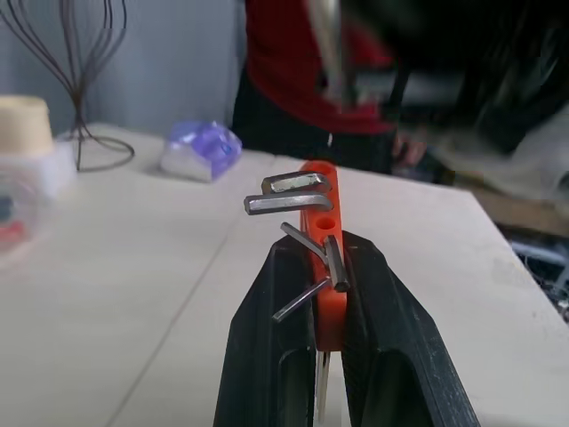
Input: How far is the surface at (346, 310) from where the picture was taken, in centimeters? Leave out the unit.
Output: 7.2
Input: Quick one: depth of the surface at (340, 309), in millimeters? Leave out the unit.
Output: 71
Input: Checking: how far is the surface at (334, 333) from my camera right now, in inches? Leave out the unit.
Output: 2.9
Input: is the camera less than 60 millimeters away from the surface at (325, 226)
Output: no
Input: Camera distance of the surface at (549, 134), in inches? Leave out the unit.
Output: 4.3
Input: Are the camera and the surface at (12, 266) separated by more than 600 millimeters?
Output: no
